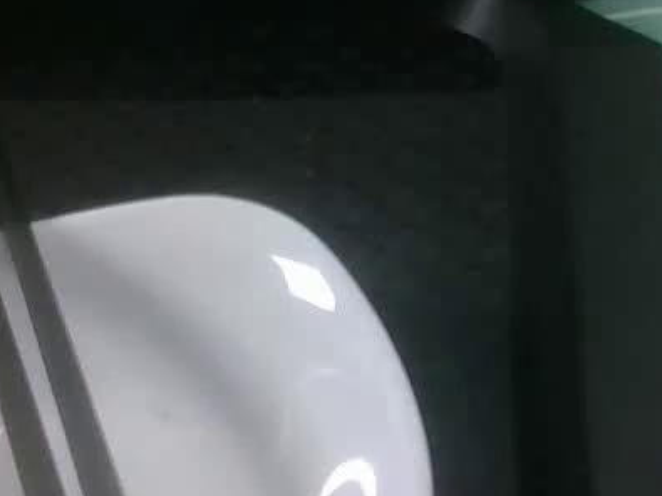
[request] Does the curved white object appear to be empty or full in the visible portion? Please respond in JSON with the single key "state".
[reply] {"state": "empty"}
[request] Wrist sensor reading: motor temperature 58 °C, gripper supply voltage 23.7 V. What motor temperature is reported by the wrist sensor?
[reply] 58 °C
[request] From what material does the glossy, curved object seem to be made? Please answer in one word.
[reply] Ceramic
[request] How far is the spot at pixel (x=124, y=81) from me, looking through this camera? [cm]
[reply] 37.1
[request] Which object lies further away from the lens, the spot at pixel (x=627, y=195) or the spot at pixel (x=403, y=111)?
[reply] spot at pixel (x=403, y=111)
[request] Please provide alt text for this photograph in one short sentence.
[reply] A glossy white dish with a rounded edge is partly visible against a dark surface.
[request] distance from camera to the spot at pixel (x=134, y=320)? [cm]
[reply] 29.5
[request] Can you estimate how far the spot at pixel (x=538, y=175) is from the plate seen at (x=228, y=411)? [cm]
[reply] 8.4
